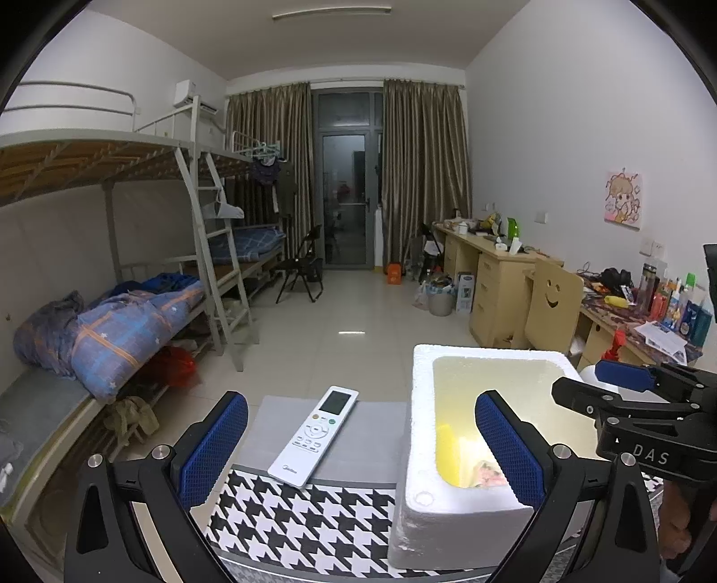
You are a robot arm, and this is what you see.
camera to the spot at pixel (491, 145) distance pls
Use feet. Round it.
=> 8 feet, roughly.
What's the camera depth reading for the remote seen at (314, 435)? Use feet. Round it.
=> It's 1 foot away.
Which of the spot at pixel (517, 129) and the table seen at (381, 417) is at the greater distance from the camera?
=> That would be the spot at pixel (517, 129).
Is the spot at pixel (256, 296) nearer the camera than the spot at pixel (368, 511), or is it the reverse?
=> The spot at pixel (368, 511), it seems.
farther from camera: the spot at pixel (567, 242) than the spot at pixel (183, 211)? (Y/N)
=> N
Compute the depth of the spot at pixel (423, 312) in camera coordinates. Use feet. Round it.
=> 8 feet from the camera.
